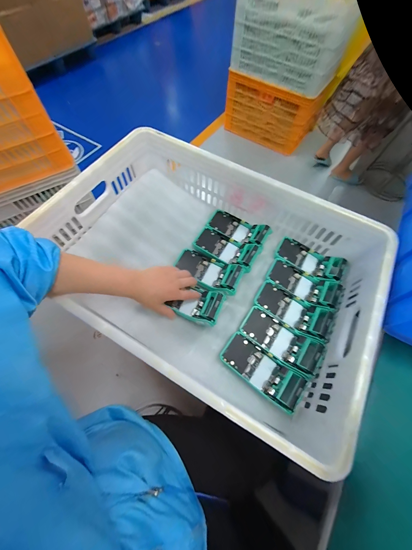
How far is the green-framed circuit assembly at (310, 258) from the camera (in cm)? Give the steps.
Opposite edges: (277, 248), (343, 273)
True span ≈ 18.0 cm
Span in pixels = √((343 − 277)² + (273 − 248)²) = 71 px
Focal length ≈ 210 px
Distance = focal length × true span / span in pixels = 210 × 18.0 / 71 = 53.2 cm
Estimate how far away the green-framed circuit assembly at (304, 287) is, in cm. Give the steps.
Opposite edges: (267, 272), (340, 298)
True span ≈ 18.8 cm
Span in pixels = √((340 − 267)² + (298 − 272)²) = 77 px
Distance = focal length × true span / span in pixels = 210 × 18.8 / 77 = 51.3 cm
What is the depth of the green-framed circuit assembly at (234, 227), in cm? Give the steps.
Opposite edges: (209, 220), (265, 238)
True span ≈ 16.5 cm
Span in pixels = √((265 − 209)² + (238 − 220)²) = 59 px
Distance = focal length × true span / span in pixels = 210 × 16.5 / 59 = 58.7 cm
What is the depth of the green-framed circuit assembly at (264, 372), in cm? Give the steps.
Opposite edges: (225, 347), (300, 397)
True span ≈ 18.8 cm
Span in pixels = √((300 − 225)² + (397 − 347)²) = 90 px
Distance = focal length × true span / span in pixels = 210 × 18.8 / 90 = 43.9 cm
